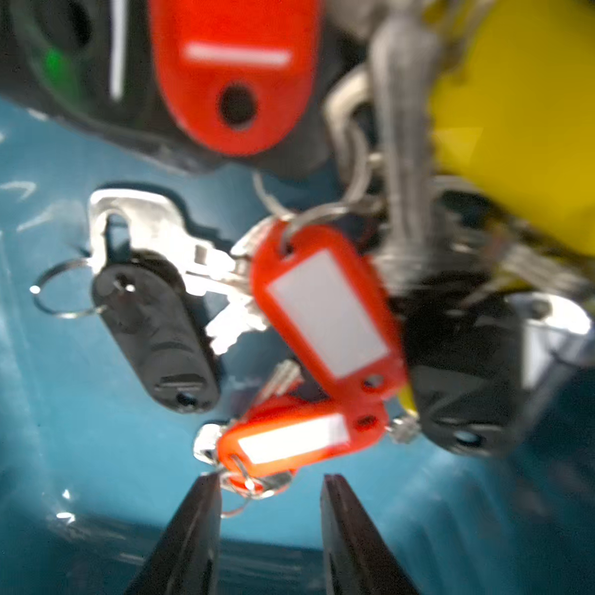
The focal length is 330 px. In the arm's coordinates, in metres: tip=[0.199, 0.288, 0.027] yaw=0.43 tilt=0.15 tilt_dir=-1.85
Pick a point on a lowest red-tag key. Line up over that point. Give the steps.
Lowest red-tag key: at (292, 437)
Where the gripper would land: (283, 473)
Error right in the picture: about 0.002 m
Error up in the picture: about 0.016 m
Picture right, in the arm's axes = (cos(yaw), sin(yaw)) = (cos(0.43), sin(0.43)) = (0.909, 0.417)
Picture up, in the arm's axes = (-sin(yaw), cos(yaw)) = (-0.417, 0.909)
Move = error right * picture right + error up * picture up = 0.002 * (0.909, 0.417) + 0.016 * (-0.417, 0.909) = (-0.005, 0.015) m
Goal = tip + move = (0.199, 0.288) + (-0.005, 0.015) = (0.194, 0.303) m
Length of the move = sqrt((-0.005)^2 + 0.015^2) = 0.016 m
Lined up before the move (within 0.02 m)? 0.016 < 0.02, so yes
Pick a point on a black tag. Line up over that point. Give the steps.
Black tag: at (158, 334)
Where the gripper would land: (283, 473)
Error right in the picture: about -0.030 m
Error up in the picture: about 0.045 m
Picture right, in the arm's axes = (cos(yaw), sin(yaw)) = (cos(0.43), sin(0.43)) = (0.909, 0.417)
Picture up, in the arm's axes = (-sin(yaw), cos(yaw)) = (-0.417, 0.909)
Move = error right * picture right + error up * picture up = -0.030 * (0.909, 0.417) + 0.045 * (-0.417, 0.909) = (-0.046, 0.028) m
Goal = tip + move = (0.199, 0.288) + (-0.046, 0.028) = (0.153, 0.316) m
Length of the move = sqrt((-0.046)^2 + 0.028^2) = 0.054 m
Lined up before the move (within 0.02 m)? 0.054 >= 0.02, so no
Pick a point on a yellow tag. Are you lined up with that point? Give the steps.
Yellow tag: at (565, 128)
Where the gripper would land: (283, 473)
Error right in the picture: about 0.038 m
Error up in the picture: about 0.088 m
Picture right, in the arm's axes = (cos(yaw), sin(yaw)) = (cos(0.43), sin(0.43)) = (0.909, 0.417)
Picture up, in the arm's axes = (-sin(yaw), cos(yaw)) = (-0.417, 0.909)
Move = error right * picture right + error up * picture up = 0.038 * (0.909, 0.417) + 0.088 * (-0.417, 0.909) = (-0.002, 0.096) m
Goal = tip + move = (0.199, 0.288) + (-0.002, 0.096) = (0.197, 0.384) m
Length of the move = sqrt((-0.002)^2 + 0.096^2) = 0.096 m
Lined up (within 0.02 m)? 0.096 >= 0.02, so no
